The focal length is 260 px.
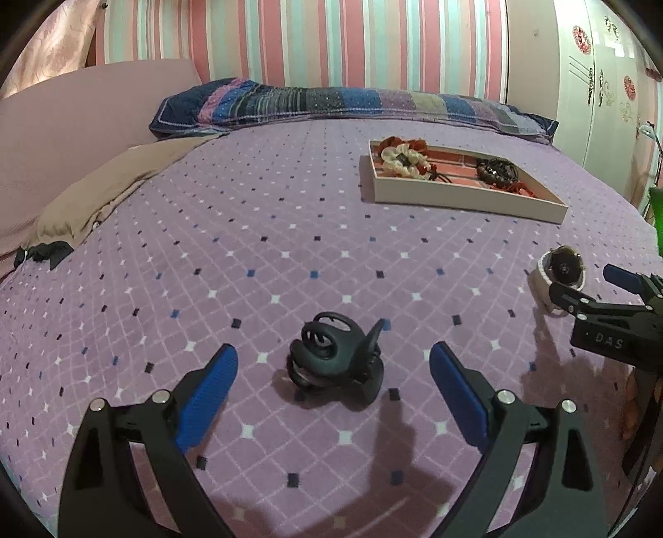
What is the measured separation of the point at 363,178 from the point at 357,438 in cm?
36.2

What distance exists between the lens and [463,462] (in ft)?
0.311

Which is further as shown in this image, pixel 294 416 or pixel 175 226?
pixel 175 226

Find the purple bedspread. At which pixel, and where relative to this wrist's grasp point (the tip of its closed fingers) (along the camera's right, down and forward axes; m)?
(257, 231), offset (-0.078, -0.078, 0.131)

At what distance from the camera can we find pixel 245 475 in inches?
3.73

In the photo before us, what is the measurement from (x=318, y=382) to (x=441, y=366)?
0.197 feet

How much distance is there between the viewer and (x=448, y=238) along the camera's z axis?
24.6 centimetres

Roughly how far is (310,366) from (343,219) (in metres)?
0.193

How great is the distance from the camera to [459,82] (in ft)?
4.129

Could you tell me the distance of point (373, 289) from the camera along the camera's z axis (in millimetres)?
194

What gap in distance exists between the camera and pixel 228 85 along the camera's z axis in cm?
111.1

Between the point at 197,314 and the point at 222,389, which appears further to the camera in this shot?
the point at 197,314

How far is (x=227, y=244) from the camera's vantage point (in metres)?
0.243

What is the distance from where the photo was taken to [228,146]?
0.644m

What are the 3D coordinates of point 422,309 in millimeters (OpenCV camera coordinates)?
(66, 28, 177)

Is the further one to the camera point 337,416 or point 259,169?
point 259,169

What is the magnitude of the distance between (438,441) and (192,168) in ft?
2.141

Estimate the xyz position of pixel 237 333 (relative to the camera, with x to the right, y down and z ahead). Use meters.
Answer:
(-0.065, 0.043, 0.164)
